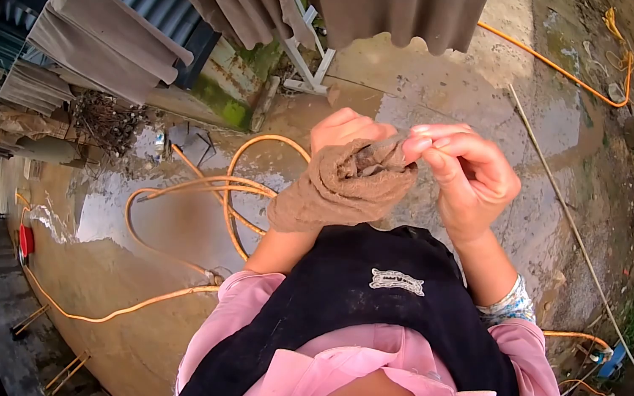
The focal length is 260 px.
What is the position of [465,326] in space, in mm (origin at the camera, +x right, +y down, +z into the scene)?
(145, 130, 206)

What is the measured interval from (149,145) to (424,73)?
1.947 meters

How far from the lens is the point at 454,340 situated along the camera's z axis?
18.9cm

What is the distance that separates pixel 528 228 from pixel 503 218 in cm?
23.5

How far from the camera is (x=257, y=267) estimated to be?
356 mm

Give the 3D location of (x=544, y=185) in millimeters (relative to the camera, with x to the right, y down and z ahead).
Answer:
(1429, -85, 1178)

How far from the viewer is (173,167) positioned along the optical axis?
1.593 m

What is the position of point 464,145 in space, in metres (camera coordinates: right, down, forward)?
(0.098, -0.036, 0.152)

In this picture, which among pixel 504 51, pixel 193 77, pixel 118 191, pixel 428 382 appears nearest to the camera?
pixel 428 382

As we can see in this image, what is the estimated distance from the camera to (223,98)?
3.688 ft

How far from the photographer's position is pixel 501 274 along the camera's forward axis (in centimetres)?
24.2

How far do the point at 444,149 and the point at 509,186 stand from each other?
6.4 centimetres

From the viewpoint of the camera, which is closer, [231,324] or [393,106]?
[231,324]

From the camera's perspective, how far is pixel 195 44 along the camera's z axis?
764 mm

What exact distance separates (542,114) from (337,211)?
1.886m

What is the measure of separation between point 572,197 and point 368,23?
1.757m

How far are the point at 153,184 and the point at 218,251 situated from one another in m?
0.749

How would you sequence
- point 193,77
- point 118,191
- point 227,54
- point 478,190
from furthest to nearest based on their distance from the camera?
1. point 118,191
2. point 227,54
3. point 193,77
4. point 478,190

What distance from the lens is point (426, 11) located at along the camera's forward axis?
1.373 ft

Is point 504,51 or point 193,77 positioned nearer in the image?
point 193,77

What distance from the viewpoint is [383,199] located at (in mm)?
180

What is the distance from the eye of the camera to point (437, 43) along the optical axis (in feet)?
1.571

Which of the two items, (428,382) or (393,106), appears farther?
(393,106)
